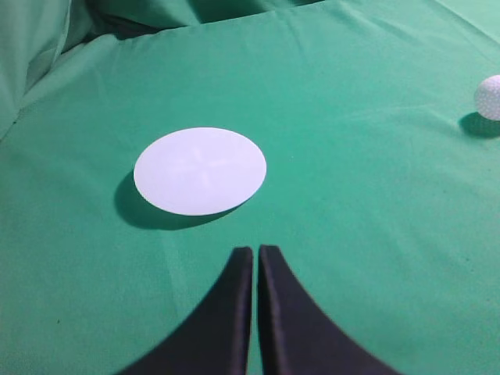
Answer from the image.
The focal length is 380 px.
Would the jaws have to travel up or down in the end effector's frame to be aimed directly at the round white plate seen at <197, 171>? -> down
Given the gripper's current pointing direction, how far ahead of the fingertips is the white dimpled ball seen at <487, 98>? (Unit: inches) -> 9.4 in
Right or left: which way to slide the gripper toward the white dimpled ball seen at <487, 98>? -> right
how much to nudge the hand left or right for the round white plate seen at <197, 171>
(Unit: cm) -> 5.1 cm to the left
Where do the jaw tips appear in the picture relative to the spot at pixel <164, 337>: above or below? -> above
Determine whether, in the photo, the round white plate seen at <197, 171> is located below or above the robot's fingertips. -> above
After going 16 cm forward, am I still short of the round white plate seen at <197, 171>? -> yes
